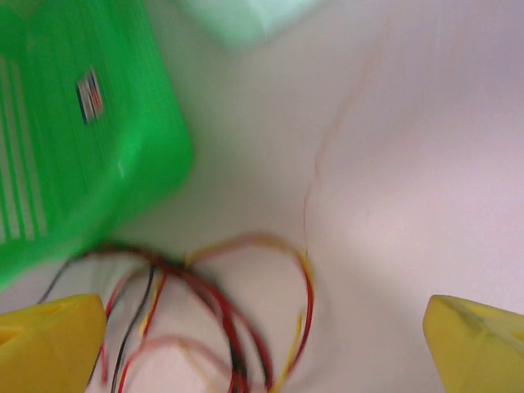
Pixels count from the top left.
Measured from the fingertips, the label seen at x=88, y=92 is 0.34 meters away.
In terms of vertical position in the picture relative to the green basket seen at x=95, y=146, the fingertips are further down.
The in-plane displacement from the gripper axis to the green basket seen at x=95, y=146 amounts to 0.17 meters left and 0.03 meters down.
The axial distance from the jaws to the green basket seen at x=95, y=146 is 0.25 meters.
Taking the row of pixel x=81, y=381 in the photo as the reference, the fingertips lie above it.
